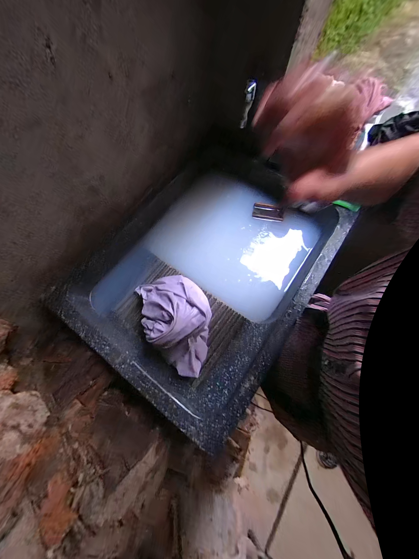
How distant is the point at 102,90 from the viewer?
1.109 ft

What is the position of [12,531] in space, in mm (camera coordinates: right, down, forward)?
(-267, 341, 241)

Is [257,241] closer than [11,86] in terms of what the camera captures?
No

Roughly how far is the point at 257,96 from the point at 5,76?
488mm

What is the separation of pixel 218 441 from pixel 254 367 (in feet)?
0.56

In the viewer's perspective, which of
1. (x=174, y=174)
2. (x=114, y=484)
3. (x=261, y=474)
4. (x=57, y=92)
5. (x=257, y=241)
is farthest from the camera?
(x=261, y=474)

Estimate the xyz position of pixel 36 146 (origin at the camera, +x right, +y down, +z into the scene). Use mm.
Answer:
(-298, -229, 307)

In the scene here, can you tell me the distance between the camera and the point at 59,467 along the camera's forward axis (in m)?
0.29

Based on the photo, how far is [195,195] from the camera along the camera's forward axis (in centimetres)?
64.5

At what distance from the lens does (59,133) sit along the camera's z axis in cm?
32.1

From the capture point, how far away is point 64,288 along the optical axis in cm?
48.9

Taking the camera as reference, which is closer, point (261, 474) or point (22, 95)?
point (22, 95)

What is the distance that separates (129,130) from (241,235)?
1.594 feet

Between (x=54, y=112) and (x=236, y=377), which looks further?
(x=236, y=377)

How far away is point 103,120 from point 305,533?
204.6 centimetres

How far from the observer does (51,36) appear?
252mm

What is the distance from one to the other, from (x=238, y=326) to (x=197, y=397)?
19.8 cm

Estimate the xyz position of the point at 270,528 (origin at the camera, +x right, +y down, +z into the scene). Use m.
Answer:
(0.309, 1.252, 0.895)

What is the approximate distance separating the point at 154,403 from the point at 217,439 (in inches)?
6.14

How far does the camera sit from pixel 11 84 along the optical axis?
0.25m

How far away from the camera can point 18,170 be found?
30.4 centimetres

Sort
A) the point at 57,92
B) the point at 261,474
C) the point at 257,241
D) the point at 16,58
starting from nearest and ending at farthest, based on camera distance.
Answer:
the point at 16,58, the point at 57,92, the point at 257,241, the point at 261,474

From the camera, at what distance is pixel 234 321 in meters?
0.49
